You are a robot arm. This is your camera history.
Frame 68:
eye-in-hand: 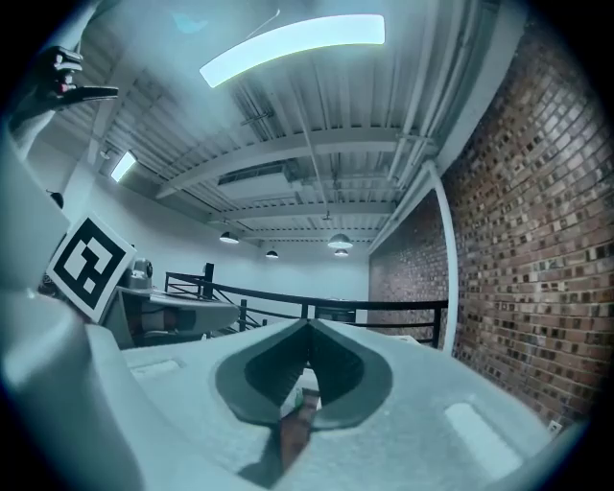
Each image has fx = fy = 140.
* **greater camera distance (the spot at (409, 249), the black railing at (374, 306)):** the spot at (409, 249)
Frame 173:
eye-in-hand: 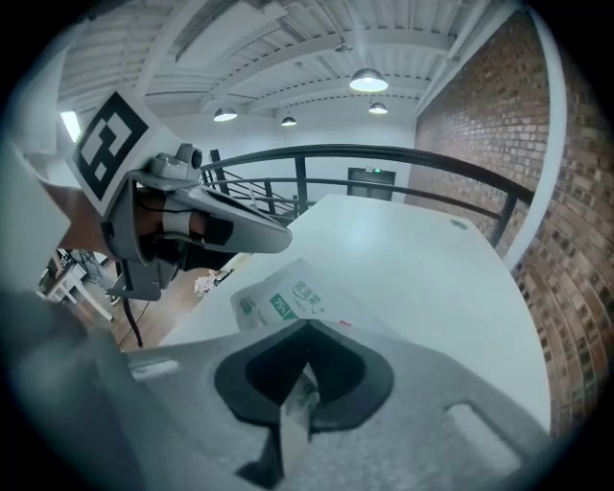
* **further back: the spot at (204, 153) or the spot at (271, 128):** the spot at (271, 128)
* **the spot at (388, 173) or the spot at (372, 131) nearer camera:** the spot at (372, 131)
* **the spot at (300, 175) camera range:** 3.3 ft
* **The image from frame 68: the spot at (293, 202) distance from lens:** 11.8 ft
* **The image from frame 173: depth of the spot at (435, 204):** 6.8 ft
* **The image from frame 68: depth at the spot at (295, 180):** 7.6 ft
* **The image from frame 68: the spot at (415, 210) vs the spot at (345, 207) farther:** the spot at (345, 207)
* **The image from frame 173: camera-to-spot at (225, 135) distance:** 12.2 ft
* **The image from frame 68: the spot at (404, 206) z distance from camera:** 8.0 ft
